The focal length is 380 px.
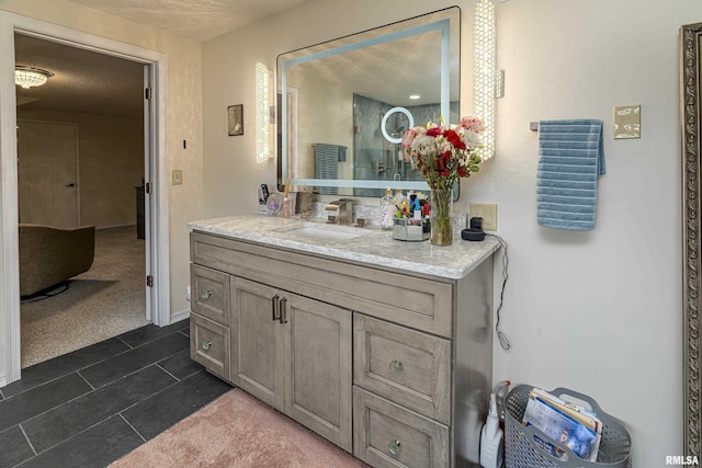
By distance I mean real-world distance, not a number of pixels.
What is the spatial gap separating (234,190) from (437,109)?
67.7 inches

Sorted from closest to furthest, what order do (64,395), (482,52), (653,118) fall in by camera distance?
(653,118) → (482,52) → (64,395)

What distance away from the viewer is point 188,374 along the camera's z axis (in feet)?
7.47

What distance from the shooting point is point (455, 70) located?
178cm

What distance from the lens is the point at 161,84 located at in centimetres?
281

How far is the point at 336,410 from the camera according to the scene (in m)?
1.58

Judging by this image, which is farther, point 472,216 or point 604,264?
point 472,216

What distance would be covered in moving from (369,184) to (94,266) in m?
4.25

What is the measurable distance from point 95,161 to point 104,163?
0.17 m

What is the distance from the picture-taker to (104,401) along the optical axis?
6.52 ft

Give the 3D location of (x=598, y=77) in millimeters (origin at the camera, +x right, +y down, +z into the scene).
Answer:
(959, -608, 1485)

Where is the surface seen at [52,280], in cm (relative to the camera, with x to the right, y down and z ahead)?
(-281, 43, 360)

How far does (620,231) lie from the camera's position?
57.9 inches

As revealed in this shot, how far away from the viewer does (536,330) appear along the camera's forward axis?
1.67 metres

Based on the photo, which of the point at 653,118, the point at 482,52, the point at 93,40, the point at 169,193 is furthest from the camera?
the point at 169,193

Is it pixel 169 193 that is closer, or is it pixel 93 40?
pixel 93 40

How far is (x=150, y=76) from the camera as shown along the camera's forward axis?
284 centimetres

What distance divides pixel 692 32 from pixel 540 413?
4.73 ft

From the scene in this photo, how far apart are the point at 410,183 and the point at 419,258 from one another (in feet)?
2.22

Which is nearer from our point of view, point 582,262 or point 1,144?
point 582,262

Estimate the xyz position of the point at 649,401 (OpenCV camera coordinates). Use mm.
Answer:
(1130, 635, 1449)

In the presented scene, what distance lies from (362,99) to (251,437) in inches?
69.9

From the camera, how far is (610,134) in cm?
147
